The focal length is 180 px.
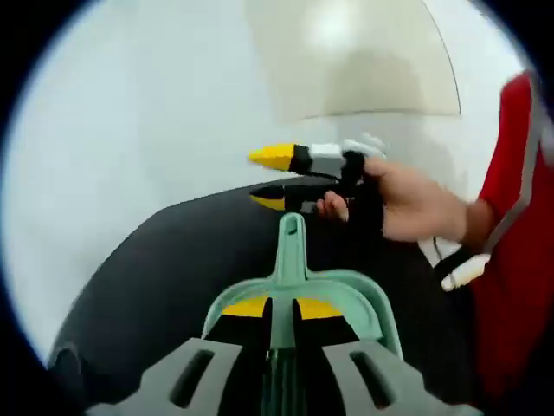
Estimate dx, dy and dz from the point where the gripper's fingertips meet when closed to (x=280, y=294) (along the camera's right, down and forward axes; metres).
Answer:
(0.001, 0.008, 0.000)

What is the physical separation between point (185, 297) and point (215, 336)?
0.16 meters

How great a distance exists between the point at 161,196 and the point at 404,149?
0.83m

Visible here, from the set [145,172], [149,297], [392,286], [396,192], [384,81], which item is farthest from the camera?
[145,172]

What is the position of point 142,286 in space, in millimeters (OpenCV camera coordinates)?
(-231, 119, 218)

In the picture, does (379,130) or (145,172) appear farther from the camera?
(145,172)

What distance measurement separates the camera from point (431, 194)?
14.4cm

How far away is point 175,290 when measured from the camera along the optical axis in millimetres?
200

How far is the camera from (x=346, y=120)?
0.39m

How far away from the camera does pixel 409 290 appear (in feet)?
0.42

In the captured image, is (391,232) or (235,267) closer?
(391,232)

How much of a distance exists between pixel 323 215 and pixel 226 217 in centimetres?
21.4

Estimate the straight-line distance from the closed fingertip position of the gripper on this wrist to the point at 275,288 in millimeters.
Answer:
8

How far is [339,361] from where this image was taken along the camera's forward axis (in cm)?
4.9

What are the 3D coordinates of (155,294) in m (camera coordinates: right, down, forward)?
(-0.184, 0.116, 0.198)

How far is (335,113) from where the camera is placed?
386mm

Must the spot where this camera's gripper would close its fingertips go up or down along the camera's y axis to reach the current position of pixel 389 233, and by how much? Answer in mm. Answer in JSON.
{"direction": "up", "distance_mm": 29}

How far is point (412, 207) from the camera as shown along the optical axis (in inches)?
6.25

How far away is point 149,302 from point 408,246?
1.135 ft

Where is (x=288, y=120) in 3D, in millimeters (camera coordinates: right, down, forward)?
(15, -231, 416)

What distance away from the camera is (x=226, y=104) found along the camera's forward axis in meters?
0.41

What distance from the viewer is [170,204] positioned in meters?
0.60

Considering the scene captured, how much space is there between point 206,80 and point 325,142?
1.226 ft

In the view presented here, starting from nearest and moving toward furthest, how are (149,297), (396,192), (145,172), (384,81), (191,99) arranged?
(396,192), (149,297), (384,81), (191,99), (145,172)

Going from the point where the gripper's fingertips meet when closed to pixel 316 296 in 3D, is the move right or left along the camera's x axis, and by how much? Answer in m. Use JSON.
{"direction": "right", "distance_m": 0.026}

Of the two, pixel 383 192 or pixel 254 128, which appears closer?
pixel 383 192

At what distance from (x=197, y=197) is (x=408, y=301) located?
2.004 ft
